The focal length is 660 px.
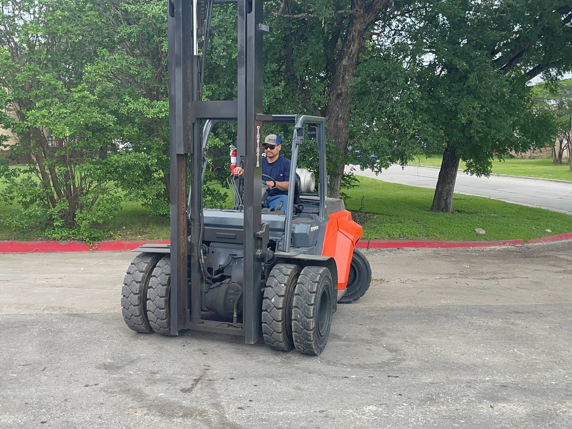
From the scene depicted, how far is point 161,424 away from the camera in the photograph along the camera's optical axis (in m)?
4.66

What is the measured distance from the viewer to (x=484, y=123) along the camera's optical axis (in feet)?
45.9

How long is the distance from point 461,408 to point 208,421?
1.95 meters

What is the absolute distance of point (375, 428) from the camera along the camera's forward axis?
185 inches

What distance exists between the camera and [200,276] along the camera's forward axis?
6318 mm

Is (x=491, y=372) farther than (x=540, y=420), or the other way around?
(x=491, y=372)

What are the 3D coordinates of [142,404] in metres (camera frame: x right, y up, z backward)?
(-1.09, -1.45, -4.99)

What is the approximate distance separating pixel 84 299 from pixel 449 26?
985 centimetres

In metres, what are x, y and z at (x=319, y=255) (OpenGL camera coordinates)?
(0.35, -0.43, -6.86)

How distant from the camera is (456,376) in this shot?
5809mm

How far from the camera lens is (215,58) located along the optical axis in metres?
12.6

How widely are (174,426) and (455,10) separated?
10.5 metres

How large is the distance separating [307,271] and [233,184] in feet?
5.08

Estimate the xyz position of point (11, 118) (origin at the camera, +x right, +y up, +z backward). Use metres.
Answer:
(-4.91, 1.72, -11.66)

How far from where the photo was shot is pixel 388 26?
47.9 feet

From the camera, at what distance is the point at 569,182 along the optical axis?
3415cm

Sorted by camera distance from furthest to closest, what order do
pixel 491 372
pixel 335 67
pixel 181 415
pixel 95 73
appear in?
pixel 335 67, pixel 95 73, pixel 491 372, pixel 181 415

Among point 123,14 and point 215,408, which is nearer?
point 215,408

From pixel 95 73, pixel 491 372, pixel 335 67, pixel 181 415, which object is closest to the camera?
pixel 181 415

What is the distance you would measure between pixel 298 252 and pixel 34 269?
5.32 metres

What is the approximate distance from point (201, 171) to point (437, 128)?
8847 mm

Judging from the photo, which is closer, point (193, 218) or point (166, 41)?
point (193, 218)

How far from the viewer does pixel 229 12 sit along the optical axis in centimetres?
1247
